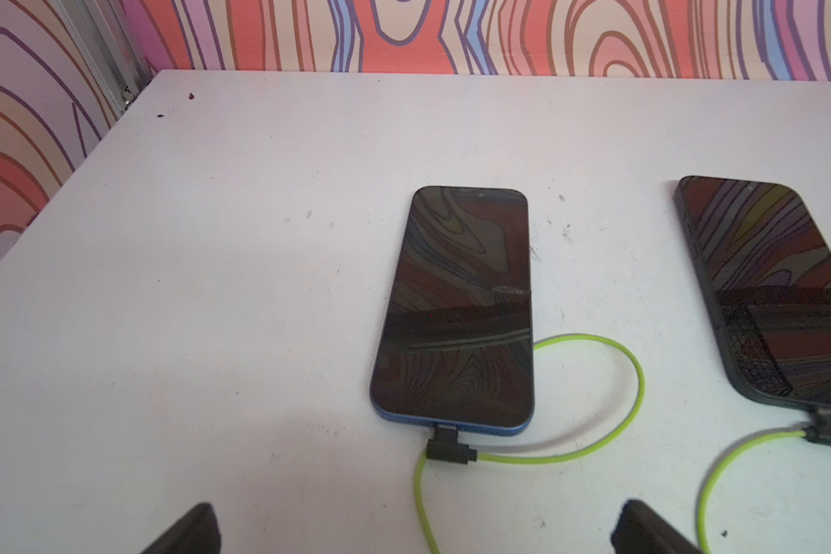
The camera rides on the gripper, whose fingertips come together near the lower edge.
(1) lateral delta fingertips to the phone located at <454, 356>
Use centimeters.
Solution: Right 1.9 cm
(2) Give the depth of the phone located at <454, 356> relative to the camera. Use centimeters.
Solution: Roughly 18.8 cm
